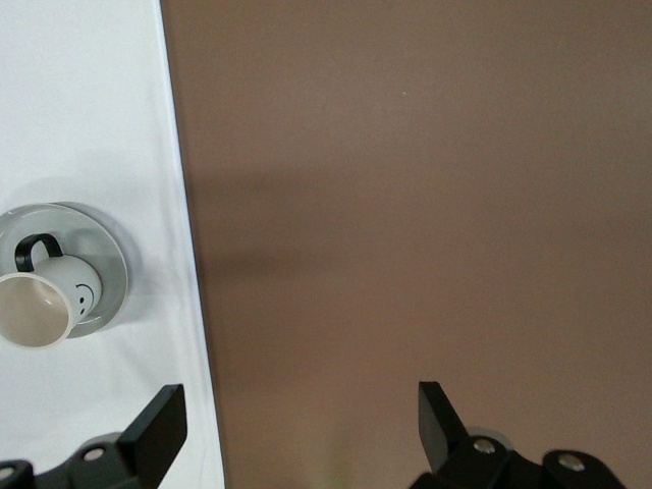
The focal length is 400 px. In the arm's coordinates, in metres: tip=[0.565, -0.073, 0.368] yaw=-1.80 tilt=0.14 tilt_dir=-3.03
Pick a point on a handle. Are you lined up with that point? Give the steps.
Handle: pixel (23, 250)
Going straight down, the gripper lands at: (303, 220)
Gap right in the picture ≈ -0.320 m
Gap up in the picture ≈ -0.014 m
Picture right, in the arm's axes = (cos(yaw), sin(yaw)) = (cos(-1.80), sin(-1.80)) = (-0.227, -0.974)
Picture up, in the arm's axes = (-sin(yaw), cos(yaw)) = (0.974, -0.227)
Move = gap right × picture right + gap up × picture up = -0.320 × (-0.227, -0.974) + (-0.014) × (0.974, -0.227) = (0.059, 0.315) m
New position = tip + move = (0.565, -0.073) + (0.059, 0.315) = (0.624, 0.242) m
Distance to move = √(0.059² + 0.315²) = 0.320 m
Lined up (within 0.02 m)? 0.320 ≥ 0.02, so no
